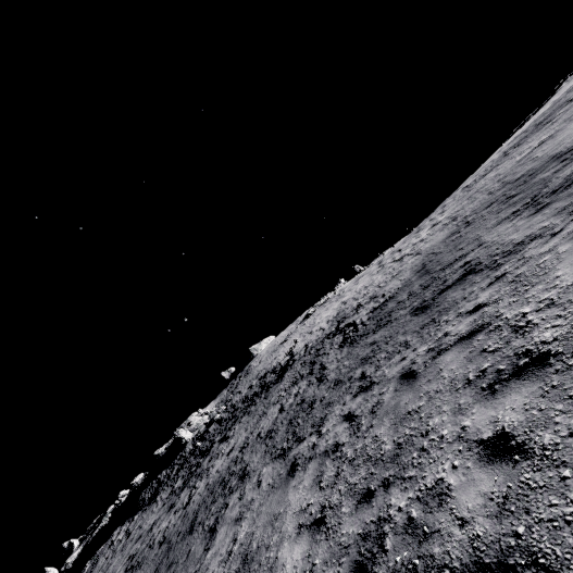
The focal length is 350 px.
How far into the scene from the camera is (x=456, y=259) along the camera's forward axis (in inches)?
466

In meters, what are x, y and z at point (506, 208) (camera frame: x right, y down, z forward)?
(7.63, -2.70, 11.58)

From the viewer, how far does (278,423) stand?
14.8 metres

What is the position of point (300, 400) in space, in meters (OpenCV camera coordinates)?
(0.64, 4.82, 14.76)

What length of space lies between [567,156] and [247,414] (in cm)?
2318

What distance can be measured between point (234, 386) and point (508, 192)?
135 ft

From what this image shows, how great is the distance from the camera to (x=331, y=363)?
50.6 feet

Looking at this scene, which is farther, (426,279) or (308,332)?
(308,332)

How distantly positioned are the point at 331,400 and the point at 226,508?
4.81 metres

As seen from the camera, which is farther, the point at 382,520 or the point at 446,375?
the point at 446,375

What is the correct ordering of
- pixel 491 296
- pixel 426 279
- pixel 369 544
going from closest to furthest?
pixel 369 544 < pixel 491 296 < pixel 426 279

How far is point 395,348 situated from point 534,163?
977 cm

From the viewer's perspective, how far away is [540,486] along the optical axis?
2495 mm

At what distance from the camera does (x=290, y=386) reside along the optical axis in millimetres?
19016

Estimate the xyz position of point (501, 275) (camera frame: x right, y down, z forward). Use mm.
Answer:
(4582, -227, 7128)

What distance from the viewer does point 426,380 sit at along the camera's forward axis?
5971 mm

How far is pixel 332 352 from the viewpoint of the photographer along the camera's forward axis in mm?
16939

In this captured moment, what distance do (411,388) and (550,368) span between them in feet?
10.4

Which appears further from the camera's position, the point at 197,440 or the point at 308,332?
the point at 197,440

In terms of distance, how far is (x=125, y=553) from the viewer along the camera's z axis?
23349 mm

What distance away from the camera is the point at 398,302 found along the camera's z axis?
13744 mm

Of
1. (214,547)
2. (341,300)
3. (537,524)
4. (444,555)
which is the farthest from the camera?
(341,300)

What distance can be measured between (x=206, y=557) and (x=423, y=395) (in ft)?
26.1
